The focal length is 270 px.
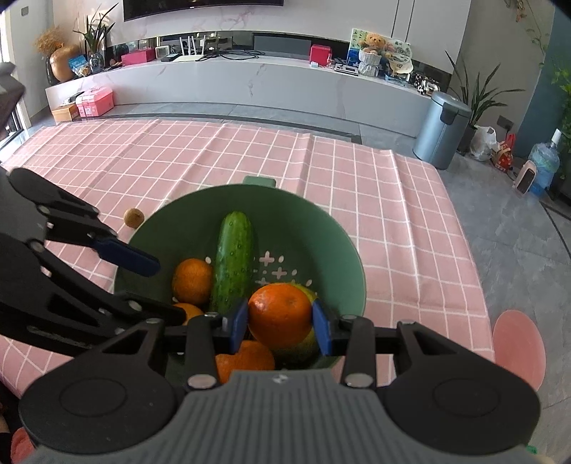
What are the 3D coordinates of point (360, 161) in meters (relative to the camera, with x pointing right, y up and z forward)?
(0.137, 0.140, 0.444)

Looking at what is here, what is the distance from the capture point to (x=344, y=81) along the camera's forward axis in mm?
1316

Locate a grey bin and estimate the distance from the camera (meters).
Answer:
(443,129), 1.083 meters

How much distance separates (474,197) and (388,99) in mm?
748

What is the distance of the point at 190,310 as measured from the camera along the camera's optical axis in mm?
209

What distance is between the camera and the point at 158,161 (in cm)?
40.4

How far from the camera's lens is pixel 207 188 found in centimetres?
24.0

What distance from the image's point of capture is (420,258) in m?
0.309

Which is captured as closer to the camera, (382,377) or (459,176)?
(382,377)

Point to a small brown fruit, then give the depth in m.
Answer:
(133, 217), 0.293 m

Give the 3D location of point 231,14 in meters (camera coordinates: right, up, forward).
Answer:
(-0.332, 1.481, 1.252)

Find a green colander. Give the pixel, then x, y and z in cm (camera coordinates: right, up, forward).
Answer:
(321, 228), at (3.4, 1.1, 23.6)

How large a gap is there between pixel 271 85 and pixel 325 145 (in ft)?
3.997

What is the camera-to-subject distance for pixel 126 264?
17.2cm

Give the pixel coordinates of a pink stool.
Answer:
(519, 346)

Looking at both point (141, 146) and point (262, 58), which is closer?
point (141, 146)

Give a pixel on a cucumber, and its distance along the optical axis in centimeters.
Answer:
[234, 260], 22.1 centimeters

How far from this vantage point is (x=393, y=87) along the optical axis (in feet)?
4.156

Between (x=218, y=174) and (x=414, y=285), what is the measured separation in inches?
12.20

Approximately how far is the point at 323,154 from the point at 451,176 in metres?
1.181

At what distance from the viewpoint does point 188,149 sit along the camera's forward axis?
43.1cm

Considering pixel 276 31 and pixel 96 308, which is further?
pixel 276 31
